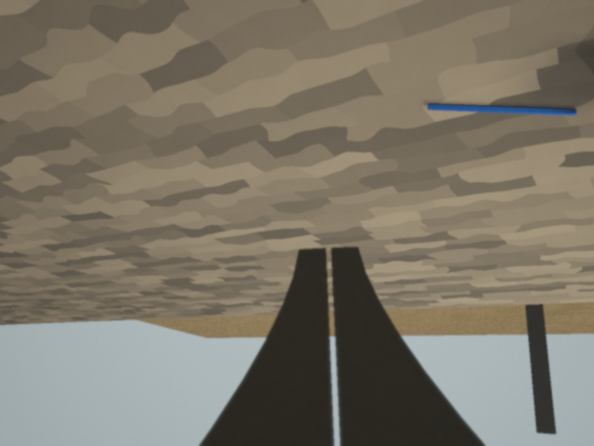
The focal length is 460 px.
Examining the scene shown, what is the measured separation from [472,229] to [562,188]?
8.4cm

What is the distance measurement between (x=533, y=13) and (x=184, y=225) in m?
0.32

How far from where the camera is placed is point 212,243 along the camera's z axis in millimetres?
454

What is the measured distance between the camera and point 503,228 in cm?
34.8

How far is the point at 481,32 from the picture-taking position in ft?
0.59

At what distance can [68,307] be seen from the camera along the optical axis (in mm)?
855

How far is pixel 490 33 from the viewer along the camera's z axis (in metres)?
0.18

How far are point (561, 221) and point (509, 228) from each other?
37mm

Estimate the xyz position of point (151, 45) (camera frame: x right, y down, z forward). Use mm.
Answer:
(-64, -79, 211)

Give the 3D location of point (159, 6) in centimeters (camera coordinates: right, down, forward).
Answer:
(-5.5, -8.7, 18.9)

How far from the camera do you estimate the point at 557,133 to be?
0.762 ft

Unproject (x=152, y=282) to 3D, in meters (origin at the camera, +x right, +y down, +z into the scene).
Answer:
(-0.189, 0.079, 0.626)

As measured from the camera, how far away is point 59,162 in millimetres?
328

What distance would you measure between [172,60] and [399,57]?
0.342 feet

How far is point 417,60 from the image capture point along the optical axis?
7.80 inches

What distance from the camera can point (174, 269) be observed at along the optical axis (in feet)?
1.82
